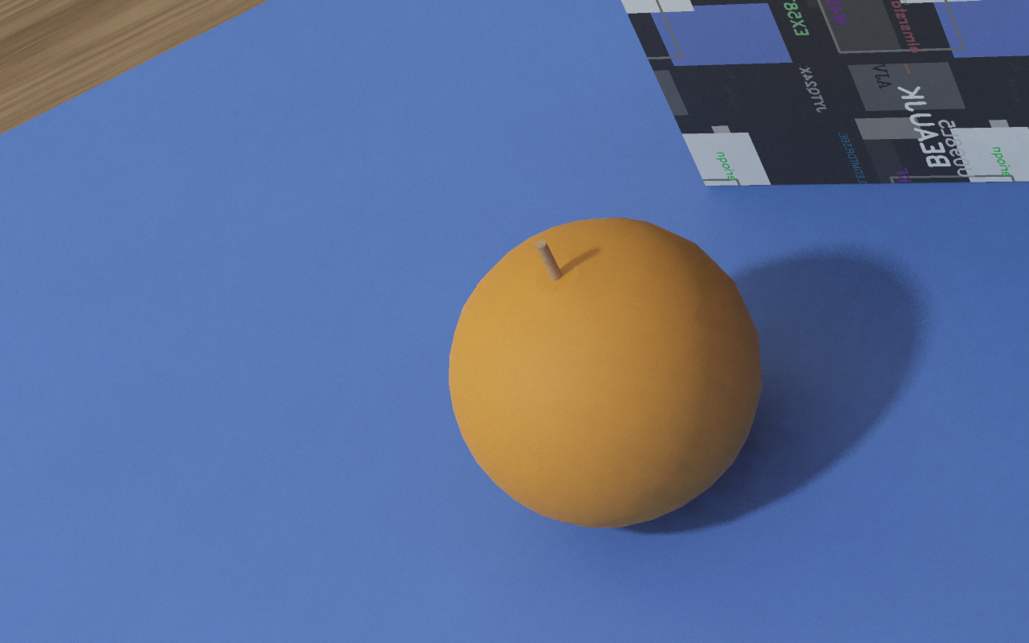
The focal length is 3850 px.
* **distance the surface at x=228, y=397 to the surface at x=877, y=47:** 18.2 cm
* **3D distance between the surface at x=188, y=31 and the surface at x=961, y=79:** 134.6 cm
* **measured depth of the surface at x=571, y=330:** 81.1 cm
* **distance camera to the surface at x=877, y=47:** 86.1 cm
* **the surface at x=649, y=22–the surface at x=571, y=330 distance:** 9.9 cm
